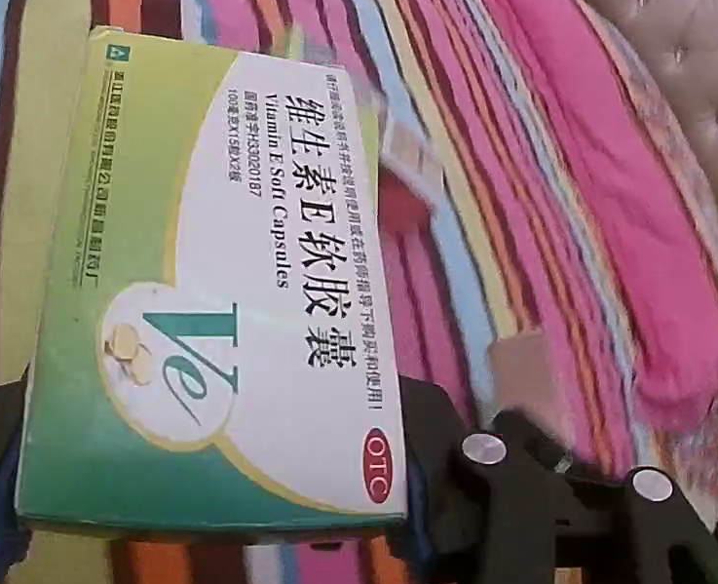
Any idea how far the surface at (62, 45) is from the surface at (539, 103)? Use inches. ~23.2 inches
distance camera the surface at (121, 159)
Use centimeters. ~8.2 centimeters
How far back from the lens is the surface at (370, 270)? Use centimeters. ~9.0 centimeters
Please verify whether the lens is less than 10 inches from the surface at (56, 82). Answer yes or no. Yes
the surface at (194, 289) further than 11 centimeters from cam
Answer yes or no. No
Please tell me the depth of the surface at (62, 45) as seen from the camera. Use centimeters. ~19.7 centimeters
